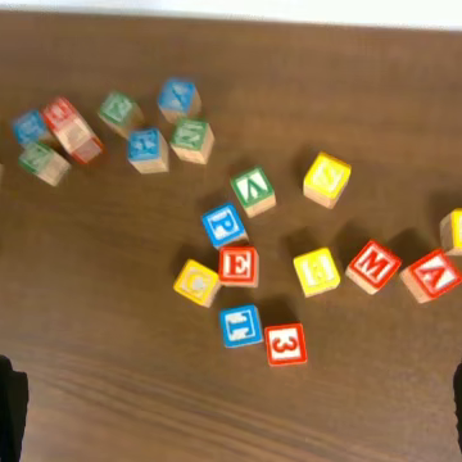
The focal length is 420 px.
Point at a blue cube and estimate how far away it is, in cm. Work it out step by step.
Location: (176, 98)
Opposite edges: (158, 105), (197, 92)
Apparent size = √((197 − 158)² + (105 − 92)²) = 41 px
Actual size ≈ 4.0 cm
Distance from the camera = focal length × actual size ÷ apparent size = 420 × 4.0 ÷ 41 = 41.0 cm
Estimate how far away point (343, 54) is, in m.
0.42
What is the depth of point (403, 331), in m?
0.35
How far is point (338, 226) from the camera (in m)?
0.38
